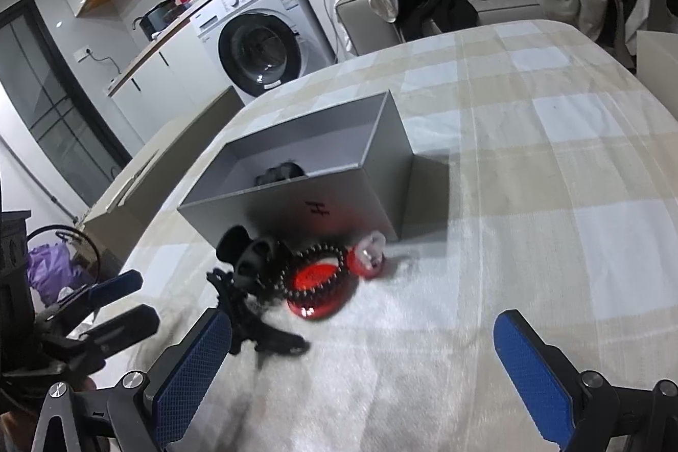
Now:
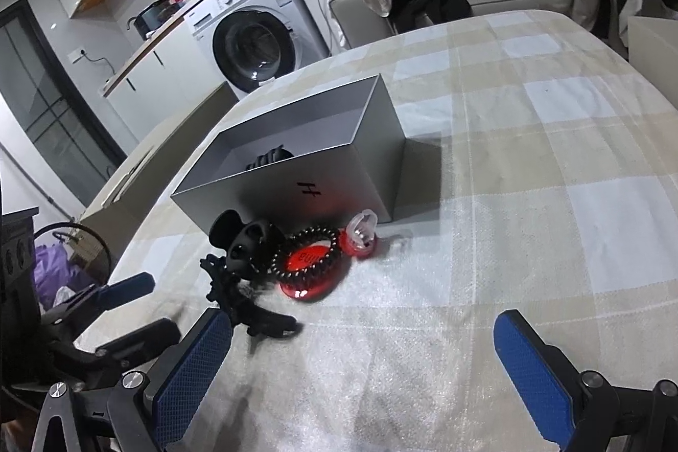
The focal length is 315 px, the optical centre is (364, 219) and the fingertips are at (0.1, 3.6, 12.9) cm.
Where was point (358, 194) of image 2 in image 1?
[367, 215]
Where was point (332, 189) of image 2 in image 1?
[341, 209]
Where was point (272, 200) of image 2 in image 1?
[280, 217]
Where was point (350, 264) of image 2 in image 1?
[357, 284]
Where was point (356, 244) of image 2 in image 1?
[363, 265]
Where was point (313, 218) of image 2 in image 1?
[321, 236]
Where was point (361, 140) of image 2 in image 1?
[370, 162]
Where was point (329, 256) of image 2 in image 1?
[337, 276]
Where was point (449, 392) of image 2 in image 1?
[453, 413]
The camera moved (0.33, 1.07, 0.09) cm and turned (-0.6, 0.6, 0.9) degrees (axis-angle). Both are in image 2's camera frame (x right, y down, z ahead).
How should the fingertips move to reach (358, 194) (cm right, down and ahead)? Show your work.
Same point in image 1: (367, 215)
Lens distortion: small
With the camera's turn undone = (367, 215) rotated by (0.6, -0.6, -0.9) degrees = (364, 212)
Parallax in y = 212 - 194 = 18 px
Pixels from centre = 212 - 219 = -7 px
Depth = (focal length · move down - pixels from centre · move ahead) / parallax = (315 · 1.07 - (-7) · 0.09) / 18 = (337.05 - (-0.63)) / 18 = 337.68 / 18 = 18.8 cm
Right of the camera = (x - centre x) · depth / focal length = (358 - 364) · 18.8 / 315 = -0.4 cm
Down from the camera = (y - centre y) · depth / focal length = (194 - 219) · 18.8 / 315 = -1.5 cm
Offset = (right, down, depth) - fingertips = (-0.4, -1.5, 18.8) - (0.1, 3.6, 12.9) = (-0.5, -5.1, 5.9) cm
Between the fingers? no
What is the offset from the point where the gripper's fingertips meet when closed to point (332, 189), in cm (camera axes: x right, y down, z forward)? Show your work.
Same point in image 1: (341, 209)
Lens distortion: small
With the camera's turn undone = (341, 209) rotated by (0.6, -0.6, -0.9) degrees = (337, 206)
Parallax in y = 206 - 189 = 17 px
Pixels from centre = 206 - 219 = -13 px
Depth = (focal length · move down - pixels from centre · move ahead) / parallax = (315 · 1.07 - (-13) · 0.09) / 17 = (337.05 - (-1.17)) / 17 = 338.22 / 17 = 19.9 cm
Right of the camera = (x - centre x) · depth / focal length = (332 - 364) · 19.9 / 315 = -2.0 cm
Down from the camera = (y - centre y) · depth / focal length = (189 - 219) · 19.9 / 315 = -1.9 cm
Offset = (right, down, depth) - fingertips = (-2.0, -1.9, 19.9) - (0.1, 3.6, 12.9) = (-2.1, -5.5, 7.0) cm
Between the fingers? no
